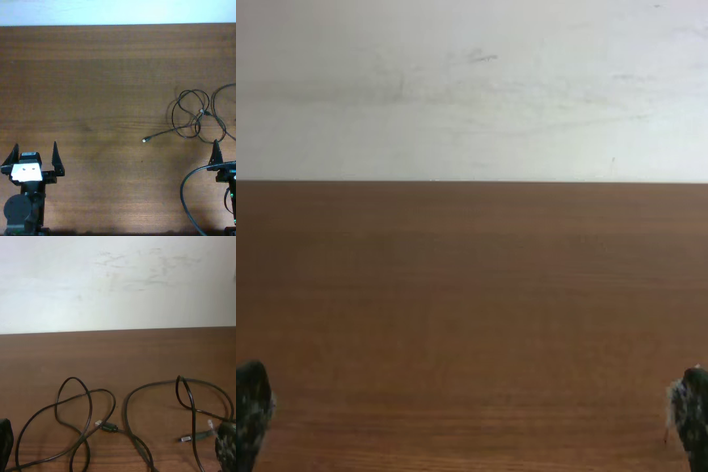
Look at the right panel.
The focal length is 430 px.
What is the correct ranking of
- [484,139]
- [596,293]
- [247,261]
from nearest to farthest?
[596,293] < [247,261] < [484,139]

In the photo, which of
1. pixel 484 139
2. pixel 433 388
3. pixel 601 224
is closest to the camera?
pixel 433 388

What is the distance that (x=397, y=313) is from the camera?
1.232 feet

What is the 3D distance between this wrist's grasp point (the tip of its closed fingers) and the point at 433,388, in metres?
0.224

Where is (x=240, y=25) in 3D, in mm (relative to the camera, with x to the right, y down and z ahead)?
(-296, -269, 547)

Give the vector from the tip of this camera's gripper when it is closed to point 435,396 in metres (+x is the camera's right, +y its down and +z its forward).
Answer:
(-0.026, 0.078, 0.202)

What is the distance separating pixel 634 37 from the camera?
51.5cm

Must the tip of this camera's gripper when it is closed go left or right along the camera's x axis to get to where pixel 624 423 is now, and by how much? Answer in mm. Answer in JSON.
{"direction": "right", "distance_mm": 98}

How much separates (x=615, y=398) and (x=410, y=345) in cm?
15.9

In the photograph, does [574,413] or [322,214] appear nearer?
[574,413]

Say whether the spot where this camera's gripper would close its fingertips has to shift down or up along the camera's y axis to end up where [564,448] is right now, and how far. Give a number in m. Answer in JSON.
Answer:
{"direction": "down", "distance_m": 0.098}

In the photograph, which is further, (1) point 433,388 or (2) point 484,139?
(2) point 484,139

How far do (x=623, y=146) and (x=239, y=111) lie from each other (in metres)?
0.540

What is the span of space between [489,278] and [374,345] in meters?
0.129

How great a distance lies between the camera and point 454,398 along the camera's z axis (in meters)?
0.296

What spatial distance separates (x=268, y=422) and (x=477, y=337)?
25.9cm

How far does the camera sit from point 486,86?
0.559 m

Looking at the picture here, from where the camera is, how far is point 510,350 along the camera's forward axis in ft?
1.093

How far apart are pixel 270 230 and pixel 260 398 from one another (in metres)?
0.469

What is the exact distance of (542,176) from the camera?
0.615 meters

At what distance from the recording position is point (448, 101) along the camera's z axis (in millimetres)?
573

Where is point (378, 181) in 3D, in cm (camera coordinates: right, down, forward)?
(-13.9, -8.0, 63.5)

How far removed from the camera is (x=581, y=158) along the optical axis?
0.596 m

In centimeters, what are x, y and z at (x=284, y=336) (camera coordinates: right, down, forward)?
(-15.6, 8.3, 35.6)

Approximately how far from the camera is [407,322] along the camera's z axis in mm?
365

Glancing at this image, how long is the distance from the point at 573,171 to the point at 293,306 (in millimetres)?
408

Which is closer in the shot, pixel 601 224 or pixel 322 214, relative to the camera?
pixel 601 224
